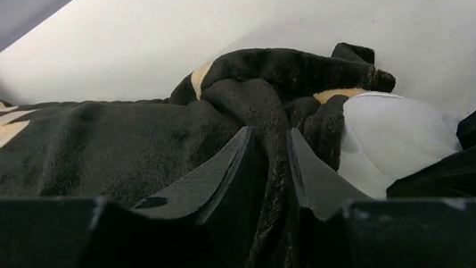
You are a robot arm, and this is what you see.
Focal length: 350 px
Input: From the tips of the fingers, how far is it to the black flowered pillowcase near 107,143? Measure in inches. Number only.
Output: 6
